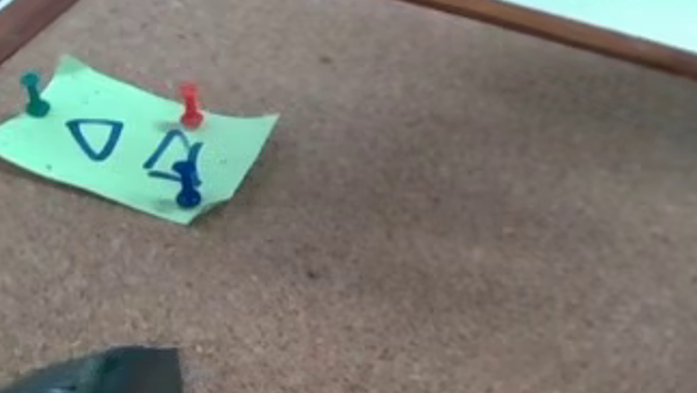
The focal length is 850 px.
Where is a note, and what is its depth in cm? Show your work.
Location: (128, 139)
Opposite edges: (25, 112), (245, 175)
Span in the image = √((245 − 25)² + (175 − 112)²) = 229 px
Actual span ≈ 7.2 cm
Depth = focal length × actual span / span in the image = 850 × 7.2 / 229 = 26.7 cm
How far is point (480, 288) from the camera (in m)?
0.237
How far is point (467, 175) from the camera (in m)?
0.271
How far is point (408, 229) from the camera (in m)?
0.250
